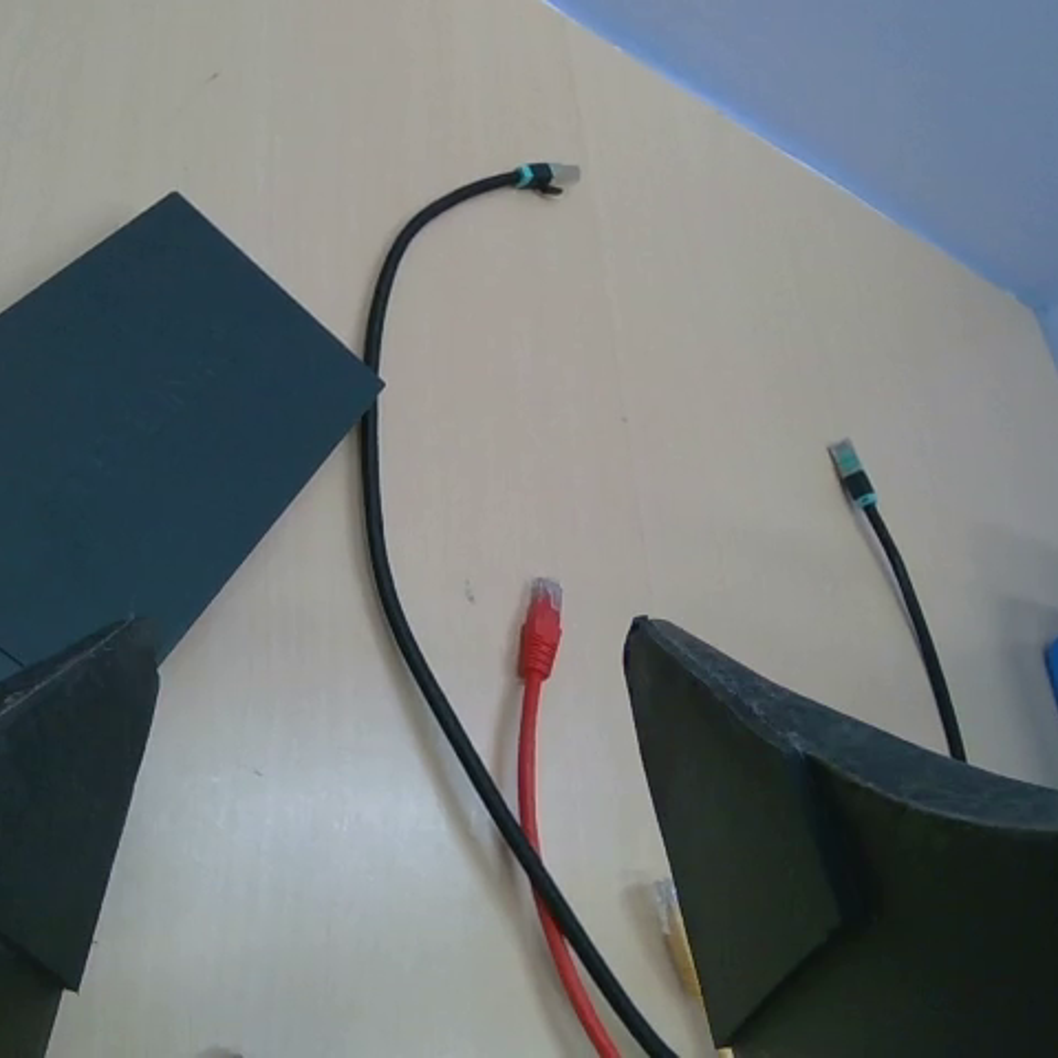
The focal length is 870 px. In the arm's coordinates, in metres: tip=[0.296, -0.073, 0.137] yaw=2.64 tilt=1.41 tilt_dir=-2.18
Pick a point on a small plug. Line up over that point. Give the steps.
Small plug: at (856, 486)
Spot straight below the gripper: (178, 778)
Offset right in the picture ≈ 0.372 m
Offset up in the picture ≈ 0.205 m
Picture right, in the arm's axes = (cos(yaw), sin(yaw)) = (cos(2.64), sin(2.64)) = (-0.877, 0.481)
Picture up, in the arm's axes = (-sin(yaw), cos(yaw)) = (-0.481, -0.877)
Move = offset right * picture right + offset up * picture up = 0.372 * (-0.877, 0.481) + 0.205 * (-0.481, -0.877) = (-0.425, -0.001) m
New position = tip + move = (0.296, -0.073) + (-0.425, -0.001) = (-0.129, -0.074) m
Length of the move = sqrt((-0.425)^2 + (-0.001)^2) = 0.425 m
Lined up before the move (within 0.02 m)? 0.425 >= 0.02, so no
